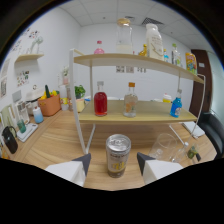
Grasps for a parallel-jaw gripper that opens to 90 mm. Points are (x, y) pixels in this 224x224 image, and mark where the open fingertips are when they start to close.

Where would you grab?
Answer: [[102, 149], [133, 151]]

